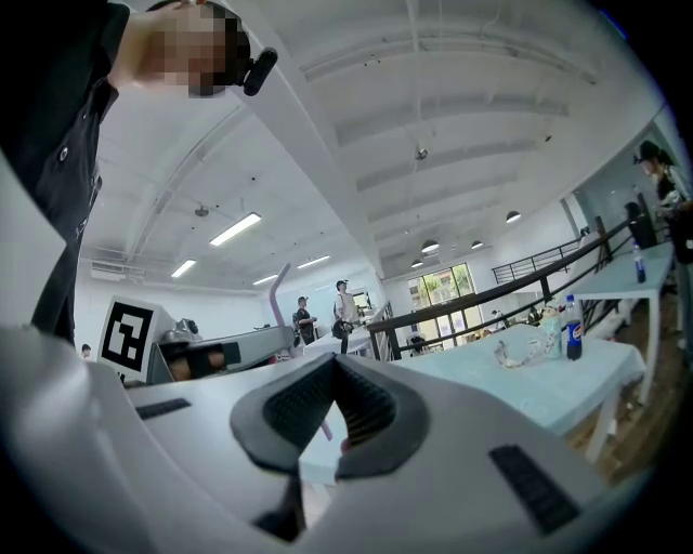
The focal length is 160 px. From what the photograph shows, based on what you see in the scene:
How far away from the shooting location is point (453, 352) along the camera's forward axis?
0.818 m

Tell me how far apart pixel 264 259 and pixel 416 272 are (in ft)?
20.462

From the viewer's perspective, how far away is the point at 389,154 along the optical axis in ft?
8.709

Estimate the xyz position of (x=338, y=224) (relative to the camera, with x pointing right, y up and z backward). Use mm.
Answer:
(-51, 1603, -4848)

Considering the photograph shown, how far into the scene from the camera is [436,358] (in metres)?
0.818

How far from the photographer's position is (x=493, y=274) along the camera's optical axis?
5.720m

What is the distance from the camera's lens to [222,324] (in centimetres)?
498.7

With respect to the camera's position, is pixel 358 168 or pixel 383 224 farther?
pixel 383 224

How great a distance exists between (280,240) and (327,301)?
8.898ft

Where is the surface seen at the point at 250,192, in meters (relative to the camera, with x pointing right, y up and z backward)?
(-1.710, 1.632, -2.710)

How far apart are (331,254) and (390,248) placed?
2.593m

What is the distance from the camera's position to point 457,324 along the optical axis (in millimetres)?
7097

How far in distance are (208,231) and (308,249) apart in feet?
11.083

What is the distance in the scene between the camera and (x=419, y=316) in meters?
1.086

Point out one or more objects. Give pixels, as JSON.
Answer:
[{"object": "straw", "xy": [274, 303]}]

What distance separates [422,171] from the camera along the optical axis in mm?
3140

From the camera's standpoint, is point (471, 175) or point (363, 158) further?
point (471, 175)

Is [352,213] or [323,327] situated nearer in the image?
[352,213]
